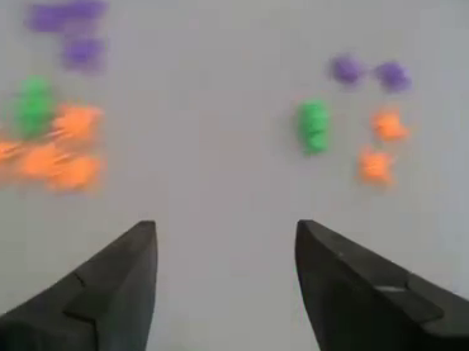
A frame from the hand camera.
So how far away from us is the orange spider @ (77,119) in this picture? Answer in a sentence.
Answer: I'd estimate 24.9 cm.
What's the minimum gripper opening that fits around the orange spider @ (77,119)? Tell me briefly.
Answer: Maybe 2.4 cm.
